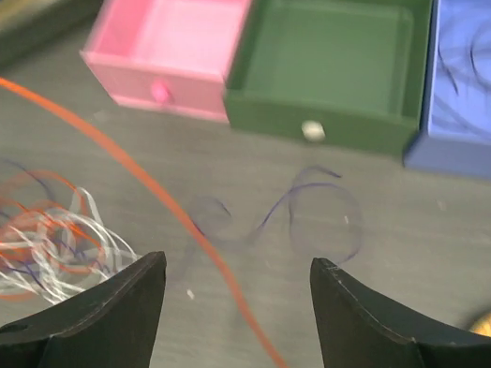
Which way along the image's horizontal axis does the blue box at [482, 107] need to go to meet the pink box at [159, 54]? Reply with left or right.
Left.
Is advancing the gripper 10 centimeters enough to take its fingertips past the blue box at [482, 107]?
No.
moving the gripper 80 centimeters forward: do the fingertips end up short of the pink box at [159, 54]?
No.
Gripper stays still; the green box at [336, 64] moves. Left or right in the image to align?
Left.
